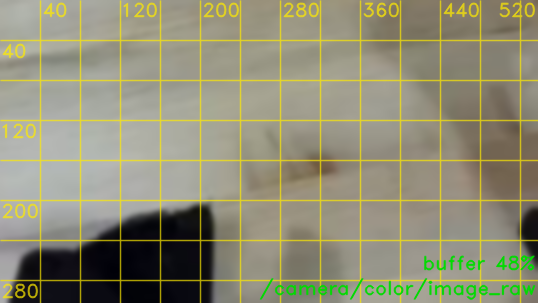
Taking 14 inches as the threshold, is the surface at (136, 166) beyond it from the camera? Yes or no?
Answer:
yes
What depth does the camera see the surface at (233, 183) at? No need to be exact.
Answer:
21 inches
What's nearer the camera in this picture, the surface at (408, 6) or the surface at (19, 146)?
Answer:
the surface at (19, 146)
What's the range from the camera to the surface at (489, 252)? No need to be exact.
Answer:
22 inches
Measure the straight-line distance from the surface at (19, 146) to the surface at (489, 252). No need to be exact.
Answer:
15 inches
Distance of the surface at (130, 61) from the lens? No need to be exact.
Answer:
21 inches
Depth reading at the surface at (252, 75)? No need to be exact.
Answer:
22 inches
